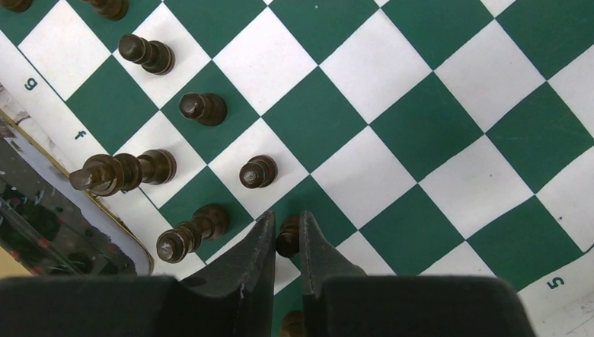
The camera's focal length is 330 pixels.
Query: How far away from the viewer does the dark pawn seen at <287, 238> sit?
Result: ~14.0 centimeters.
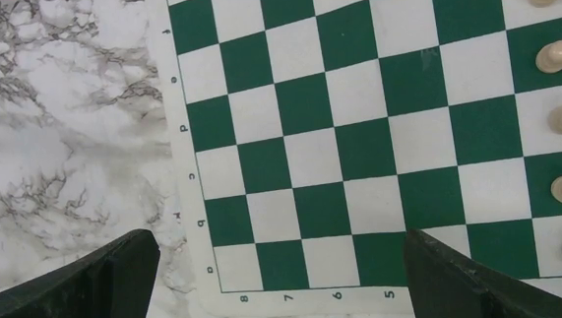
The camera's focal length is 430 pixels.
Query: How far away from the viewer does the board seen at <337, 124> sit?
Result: ~28.8 centimeters.
